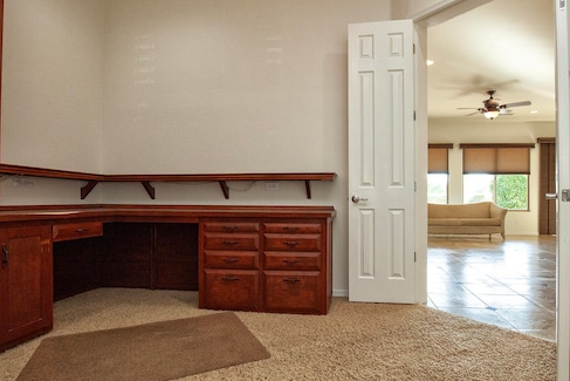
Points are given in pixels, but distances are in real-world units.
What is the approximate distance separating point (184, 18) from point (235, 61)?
2.22ft

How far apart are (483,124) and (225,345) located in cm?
889

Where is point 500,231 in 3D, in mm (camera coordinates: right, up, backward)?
(4724, -897, -7691)

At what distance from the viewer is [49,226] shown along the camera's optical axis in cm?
247

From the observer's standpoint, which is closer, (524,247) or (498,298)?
(498,298)

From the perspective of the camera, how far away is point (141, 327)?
101 inches

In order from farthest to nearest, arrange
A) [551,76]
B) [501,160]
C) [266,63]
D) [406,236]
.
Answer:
1. [501,160]
2. [551,76]
3. [266,63]
4. [406,236]

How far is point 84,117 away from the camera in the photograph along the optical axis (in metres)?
3.64

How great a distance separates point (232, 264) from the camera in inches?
113

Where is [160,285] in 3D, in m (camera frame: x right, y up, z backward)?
(-1.15, -0.90, -3.62)

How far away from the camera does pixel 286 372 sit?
1.81 metres

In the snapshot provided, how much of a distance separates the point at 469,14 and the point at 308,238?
321 cm

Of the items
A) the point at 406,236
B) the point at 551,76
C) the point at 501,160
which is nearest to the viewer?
the point at 406,236

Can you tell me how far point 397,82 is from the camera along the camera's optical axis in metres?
2.96

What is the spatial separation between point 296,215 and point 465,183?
24.7 feet

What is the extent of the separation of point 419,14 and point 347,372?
106 inches

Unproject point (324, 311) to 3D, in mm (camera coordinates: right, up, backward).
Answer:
(300, -888, -2705)

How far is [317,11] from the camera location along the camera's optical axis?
342 centimetres

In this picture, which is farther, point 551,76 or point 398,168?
point 551,76

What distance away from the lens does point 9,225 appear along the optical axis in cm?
221

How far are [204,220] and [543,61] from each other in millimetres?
5306

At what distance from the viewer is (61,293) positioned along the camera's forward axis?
3326mm
